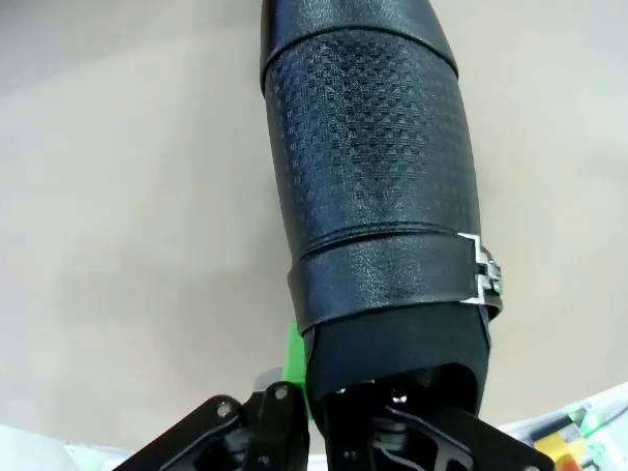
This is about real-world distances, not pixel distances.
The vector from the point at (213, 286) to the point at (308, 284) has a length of 105 mm.
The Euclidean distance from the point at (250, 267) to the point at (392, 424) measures 123 mm.
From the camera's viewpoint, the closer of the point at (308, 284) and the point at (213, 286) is the point at (308, 284).
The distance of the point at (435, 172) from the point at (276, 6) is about 89 mm.
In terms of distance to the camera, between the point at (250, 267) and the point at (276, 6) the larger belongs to the point at (250, 267).
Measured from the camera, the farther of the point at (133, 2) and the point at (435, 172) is the point at (133, 2).
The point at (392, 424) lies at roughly 93 mm from the camera.
